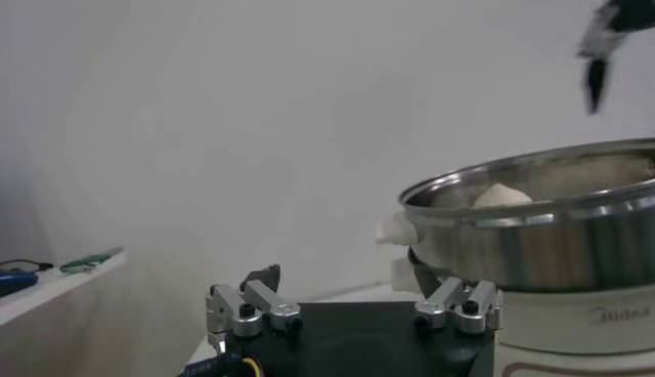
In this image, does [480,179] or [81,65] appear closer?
[480,179]

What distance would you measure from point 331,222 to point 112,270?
0.490 metres

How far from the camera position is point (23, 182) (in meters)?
0.709

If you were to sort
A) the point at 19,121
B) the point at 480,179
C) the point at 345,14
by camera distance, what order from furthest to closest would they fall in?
the point at 19,121 > the point at 345,14 > the point at 480,179

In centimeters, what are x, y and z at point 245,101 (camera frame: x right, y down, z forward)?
(-17.2, -18.0, 67.5)

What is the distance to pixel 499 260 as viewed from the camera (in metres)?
0.276

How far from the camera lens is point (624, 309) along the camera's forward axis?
24.6 cm

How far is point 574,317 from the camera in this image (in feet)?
0.842

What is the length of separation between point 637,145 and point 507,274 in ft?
0.863

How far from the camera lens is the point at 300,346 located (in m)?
0.143

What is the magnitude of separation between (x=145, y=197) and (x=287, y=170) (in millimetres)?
306

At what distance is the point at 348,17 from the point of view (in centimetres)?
64.7

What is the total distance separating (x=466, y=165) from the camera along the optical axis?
678 millimetres

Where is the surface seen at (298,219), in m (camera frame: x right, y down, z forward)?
(-0.068, 0.058, 0.702)

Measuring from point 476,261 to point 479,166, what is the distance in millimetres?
244

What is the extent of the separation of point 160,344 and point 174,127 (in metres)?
0.479

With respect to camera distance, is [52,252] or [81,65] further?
[52,252]

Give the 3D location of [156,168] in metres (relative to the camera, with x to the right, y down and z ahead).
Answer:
(-0.364, -0.048, 0.698)

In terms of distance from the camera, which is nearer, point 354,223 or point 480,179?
point 480,179

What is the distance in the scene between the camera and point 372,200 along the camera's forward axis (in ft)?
2.275

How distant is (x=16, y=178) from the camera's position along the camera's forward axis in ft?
2.325

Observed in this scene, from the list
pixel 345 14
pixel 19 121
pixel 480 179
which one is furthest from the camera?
pixel 19 121

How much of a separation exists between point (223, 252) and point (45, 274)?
0.974ft
